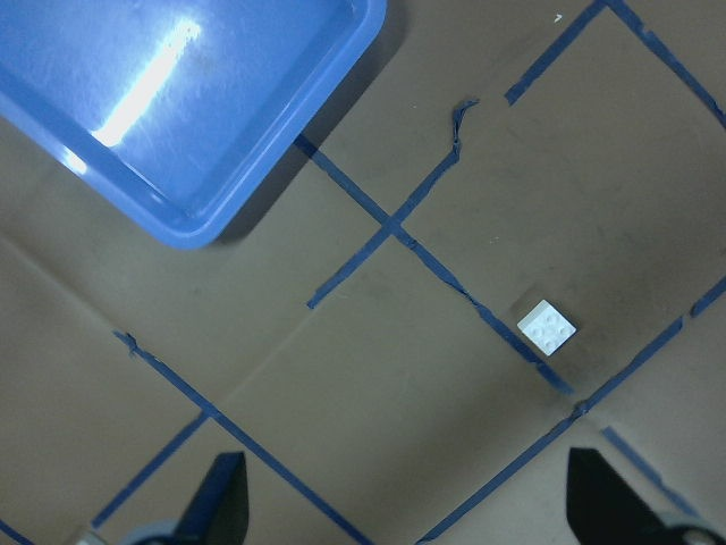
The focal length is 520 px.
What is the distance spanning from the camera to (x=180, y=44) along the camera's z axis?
16.49 inches

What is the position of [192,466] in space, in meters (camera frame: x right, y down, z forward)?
(-0.170, 0.189, 0.502)

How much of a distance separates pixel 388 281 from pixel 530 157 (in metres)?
0.15

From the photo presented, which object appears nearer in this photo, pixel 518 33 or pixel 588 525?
pixel 588 525

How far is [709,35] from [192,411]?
21.04 inches

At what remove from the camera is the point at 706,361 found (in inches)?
17.87

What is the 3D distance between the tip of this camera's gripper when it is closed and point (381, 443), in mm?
342

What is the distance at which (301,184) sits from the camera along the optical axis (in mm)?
438

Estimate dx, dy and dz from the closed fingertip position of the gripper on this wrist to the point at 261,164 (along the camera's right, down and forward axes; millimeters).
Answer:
(-95, -141, 246)

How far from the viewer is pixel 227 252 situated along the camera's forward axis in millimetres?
454

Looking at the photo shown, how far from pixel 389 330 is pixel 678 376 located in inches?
10.09

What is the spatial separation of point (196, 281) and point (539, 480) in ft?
1.19

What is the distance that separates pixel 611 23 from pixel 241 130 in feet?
0.99

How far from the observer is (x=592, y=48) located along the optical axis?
0.40 meters

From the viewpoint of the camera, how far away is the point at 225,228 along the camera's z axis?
0.45 metres

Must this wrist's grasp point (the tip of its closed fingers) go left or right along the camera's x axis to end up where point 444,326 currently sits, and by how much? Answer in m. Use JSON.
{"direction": "right", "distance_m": 0.054}

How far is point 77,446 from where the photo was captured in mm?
504

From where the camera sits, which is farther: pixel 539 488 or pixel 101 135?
pixel 539 488

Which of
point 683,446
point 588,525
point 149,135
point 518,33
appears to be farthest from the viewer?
point 683,446

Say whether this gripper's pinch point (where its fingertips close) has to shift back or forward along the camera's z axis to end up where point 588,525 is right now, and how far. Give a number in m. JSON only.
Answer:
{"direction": "back", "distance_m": 0.028}

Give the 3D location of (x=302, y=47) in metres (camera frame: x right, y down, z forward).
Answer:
(-0.053, -0.175, 0.414)

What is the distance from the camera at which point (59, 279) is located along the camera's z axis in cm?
46.9

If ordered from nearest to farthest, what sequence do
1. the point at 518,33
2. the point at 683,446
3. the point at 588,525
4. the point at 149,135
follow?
the point at 588,525, the point at 518,33, the point at 149,135, the point at 683,446

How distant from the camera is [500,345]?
45.9 cm

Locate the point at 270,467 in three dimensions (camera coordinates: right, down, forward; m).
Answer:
(-0.094, 0.188, 0.498)

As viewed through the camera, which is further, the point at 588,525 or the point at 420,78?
the point at 420,78

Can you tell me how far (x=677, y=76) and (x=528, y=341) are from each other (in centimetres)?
24.1
